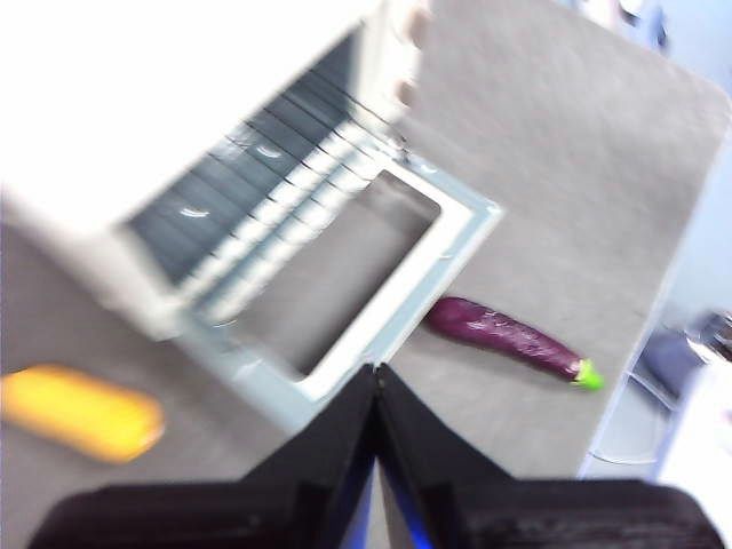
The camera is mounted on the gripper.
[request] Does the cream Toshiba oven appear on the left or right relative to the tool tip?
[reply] left
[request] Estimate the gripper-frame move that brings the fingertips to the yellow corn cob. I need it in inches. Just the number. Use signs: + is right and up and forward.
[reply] -8.2, -6.9, 9.2
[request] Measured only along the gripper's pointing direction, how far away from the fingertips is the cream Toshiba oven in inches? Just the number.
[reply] 16.2
